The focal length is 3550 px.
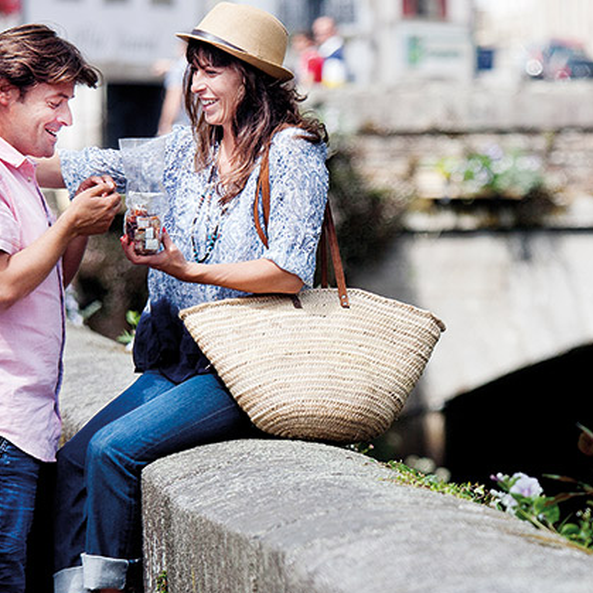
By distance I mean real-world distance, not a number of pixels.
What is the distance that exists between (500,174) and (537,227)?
38.2 inches

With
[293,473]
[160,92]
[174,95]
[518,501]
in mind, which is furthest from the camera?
[160,92]

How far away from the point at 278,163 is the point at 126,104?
179 ft

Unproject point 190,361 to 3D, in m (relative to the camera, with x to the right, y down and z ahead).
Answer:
(-0.21, 0.13, 6.98)

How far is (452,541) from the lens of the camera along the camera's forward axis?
478 cm

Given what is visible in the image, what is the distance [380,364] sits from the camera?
6848 millimetres

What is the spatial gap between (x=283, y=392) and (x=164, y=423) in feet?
0.76

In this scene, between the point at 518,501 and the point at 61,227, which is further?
the point at 518,501

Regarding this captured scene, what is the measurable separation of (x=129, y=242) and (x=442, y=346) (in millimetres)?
23383

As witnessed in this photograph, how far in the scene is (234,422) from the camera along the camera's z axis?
6829mm

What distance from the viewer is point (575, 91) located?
1112 inches

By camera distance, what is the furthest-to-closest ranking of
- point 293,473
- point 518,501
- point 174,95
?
point 174,95 → point 518,501 → point 293,473

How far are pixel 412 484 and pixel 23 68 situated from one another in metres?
1.09

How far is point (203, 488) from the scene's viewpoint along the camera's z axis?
6.13 metres

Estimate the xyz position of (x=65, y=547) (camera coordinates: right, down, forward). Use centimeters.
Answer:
(-44, 48, 674)

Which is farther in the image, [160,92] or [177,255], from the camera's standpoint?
[160,92]

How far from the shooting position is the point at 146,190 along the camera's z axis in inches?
275

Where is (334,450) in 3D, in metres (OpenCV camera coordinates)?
(0.07, 0.29, 6.64)

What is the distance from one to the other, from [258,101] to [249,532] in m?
1.80

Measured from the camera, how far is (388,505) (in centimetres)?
532

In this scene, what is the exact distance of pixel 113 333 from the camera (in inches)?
1105

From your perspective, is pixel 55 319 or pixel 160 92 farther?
pixel 160 92

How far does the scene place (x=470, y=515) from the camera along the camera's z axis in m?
5.29
